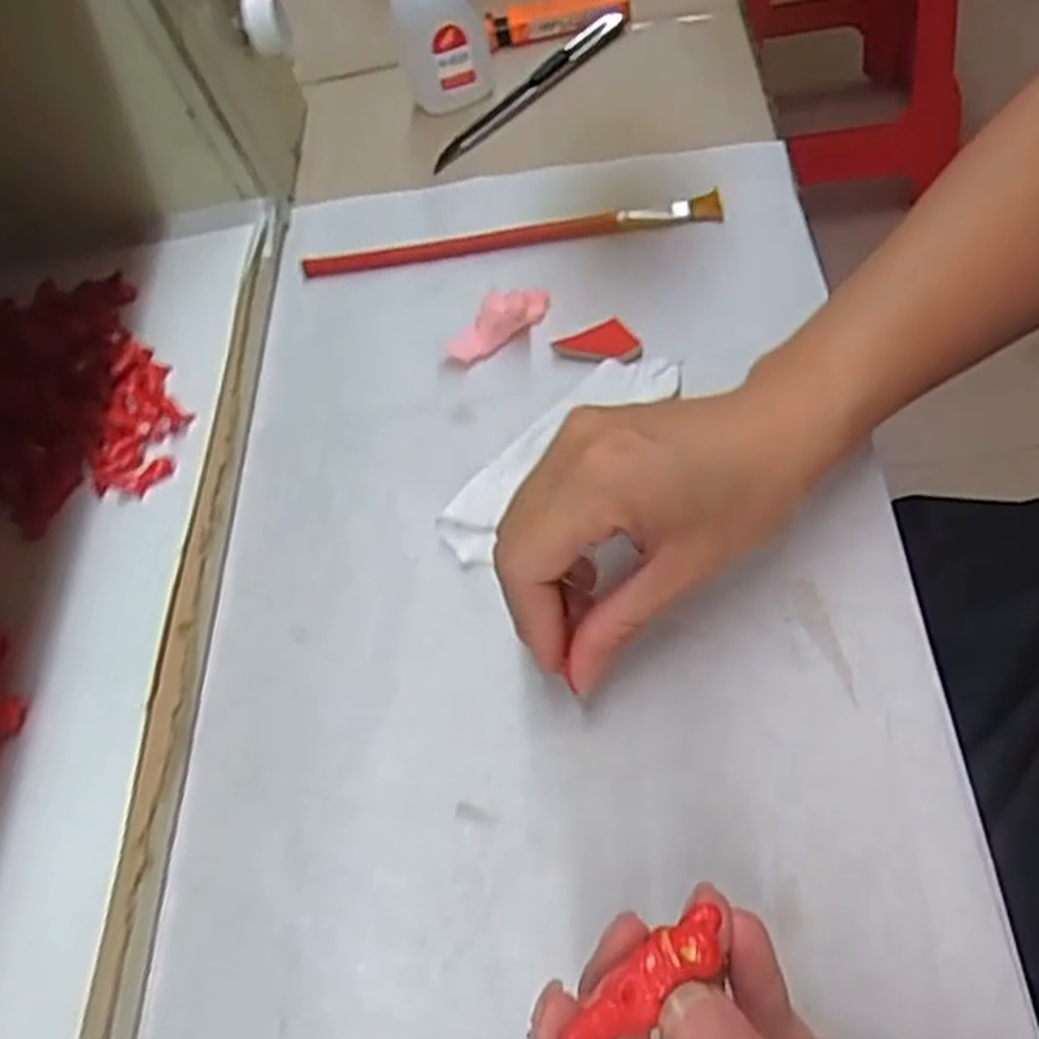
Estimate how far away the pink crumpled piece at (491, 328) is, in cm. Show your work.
Edges: (446, 359), (545, 293)
Real span ≈ 5.1 cm
Span in pixels = √((545 − 446)² + (359 − 293)²) = 119 px
Focal length ≈ 920 px
Distance from the camera = focal length × real span / span in pixels = 920 × 5.1 / 119 = 39.4 cm
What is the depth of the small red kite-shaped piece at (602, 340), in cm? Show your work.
Edges: (552, 344), (640, 340)
Real span ≈ 3.7 cm
Span in pixels = √((640 − 552)² + (344 − 340)²) = 88 px
Distance from the camera = focal length × real span / span in pixels = 920 × 3.7 / 88 = 38.7 cm
